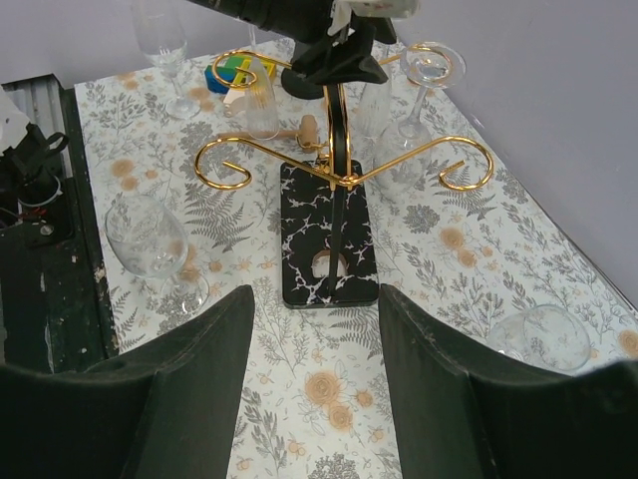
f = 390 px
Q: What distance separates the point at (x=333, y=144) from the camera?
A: 359 mm
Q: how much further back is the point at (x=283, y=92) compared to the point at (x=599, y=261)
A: 167 mm
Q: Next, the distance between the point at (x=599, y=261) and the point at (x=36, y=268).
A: 879 mm
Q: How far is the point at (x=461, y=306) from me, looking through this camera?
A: 576 mm
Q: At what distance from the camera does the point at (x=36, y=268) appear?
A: 580 mm
